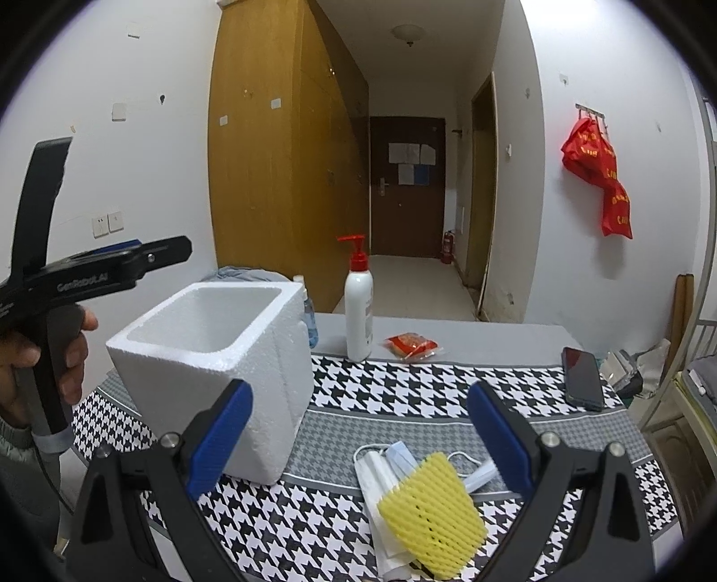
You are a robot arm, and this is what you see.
Taking depth into account, what's the distance between the surface at [192, 121] and the surface at [360, 324]? 160.9 cm or so.
The surface at [532, 217]: more than 60 cm from the lens or not? Return a boolean. True
What's the distance between the surface at [175, 449] and the surface at [469, 284]? Around 302.4 cm, point to point.
What's the range from the camera to the surface at [192, 121]? Approximately 110.1 cm.
Tell me the distance from the viewpoint to the surface at [175, 449]. It's 6.0 cm away.
Say how far the surface at [532, 217] is from the surface at [322, 332]. 126.4 cm or so.
Would the surface at [360, 324] be more than 30 cm from the camera in this shot? Return a boolean. True
distance from camera to the surface at [469, 284]? I'd estimate 280.2 cm.
